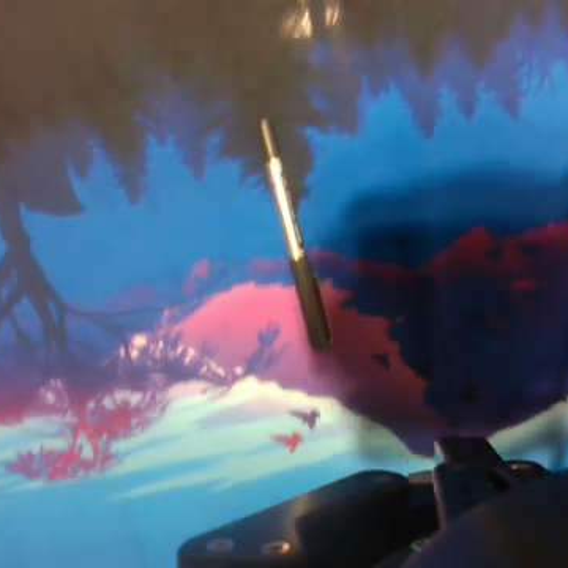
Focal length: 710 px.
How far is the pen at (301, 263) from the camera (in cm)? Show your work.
Actual size ≈ 13.8 cm
Edges: (263, 118), (323, 347)
Size in pixels = sqrt((323 - 263)^2 + (347 - 118)^2) = 237 px
Depth = focal length * actual size / size in pixels = 710 * 13.8 / 237 = 41.3 cm
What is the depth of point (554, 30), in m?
0.386
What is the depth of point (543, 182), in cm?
40.7
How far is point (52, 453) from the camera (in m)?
0.446
